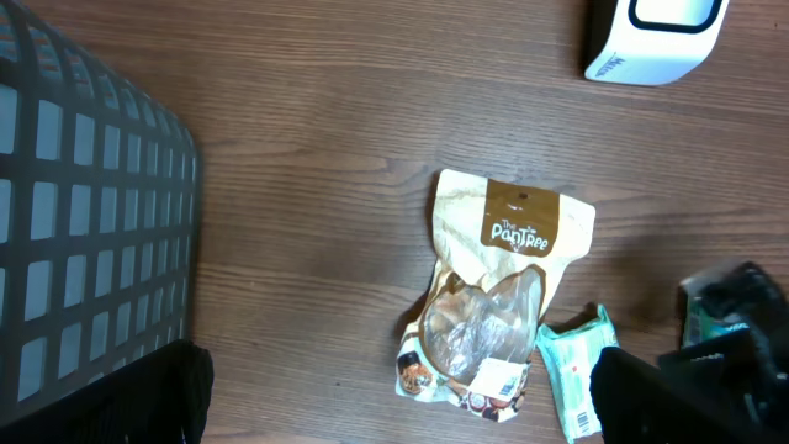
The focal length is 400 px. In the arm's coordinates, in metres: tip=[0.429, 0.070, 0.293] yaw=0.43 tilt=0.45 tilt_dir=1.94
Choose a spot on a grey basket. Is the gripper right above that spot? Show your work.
Grey basket: at (100, 159)
Going straight down, the gripper lands at: (385, 255)
Gap right in the picture: about -0.157 m
Gap up in the picture: about 0.066 m
Picture right, in the arm's axes = (cos(yaw), sin(yaw)) = (cos(0.43), sin(0.43)) = (0.909, 0.417)
Picture up, in the arm's axes = (-sin(yaw), cos(yaw)) = (-0.417, 0.909)
Move = gap right * picture right + gap up * picture up = -0.157 * (0.909, 0.417) + 0.066 * (-0.417, 0.909) = (-0.170, -0.005) m
Target = tip + move = (0.429, 0.070) + (-0.170, -0.005) = (0.259, 0.065) m
Distance to move = sqrt((-0.170)^2 + (-0.005)^2) = 0.170 m
Lined up (within 0.02 m)? 0.170 >= 0.02, so no
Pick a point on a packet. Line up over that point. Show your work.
Packet: at (511, 228)
Going straight down, the gripper lands at: (385, 255)
Gap right in the picture: about 0.109 m
Gap up in the picture: about 0.028 m
Picture right, in the arm's axes = (cos(yaw), sin(yaw)) = (cos(0.43), sin(0.43)) = (0.909, 0.417)
Picture up, in the arm's axes = (-sin(yaw), cos(yaw)) = (-0.417, 0.909)
Move = gap right * picture right + gap up * picture up = 0.109 * (0.909, 0.417) + 0.028 * (-0.417, 0.909) = (0.087, 0.071) m
Target = tip + move = (0.429, 0.070) + (0.087, 0.071) = (0.516, 0.141) m
Distance to move = sqrt(0.087^2 + 0.071^2) = 0.112 m
Lined up before moving (within 0.02 m)? 0.112 >= 0.02, so no
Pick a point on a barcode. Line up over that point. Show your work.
Barcode: at (582, 417)
Going straight down, the gripper lands at: (385, 255)
Gap right in the picture: about 0.190 m
Gap up in the picture: about -0.153 m
Picture right, in the arm's axes = (cos(yaw), sin(yaw)) = (cos(0.43), sin(0.43)) = (0.909, 0.417)
Picture up, in the arm's axes = (-sin(yaw), cos(yaw)) = (-0.417, 0.909)
Move = gap right * picture right + gap up * picture up = 0.190 * (0.909, 0.417) + (-0.153) * (-0.417, 0.909) = (0.237, -0.060) m
Target = tip + move = (0.429, 0.070) + (0.237, -0.060) = (0.666, 0.010) m
Distance to move = sqrt(0.237^2 + (-0.060)^2) = 0.244 m
Lined up before moving (within 0.02 m)? 0.244 >= 0.02, so no
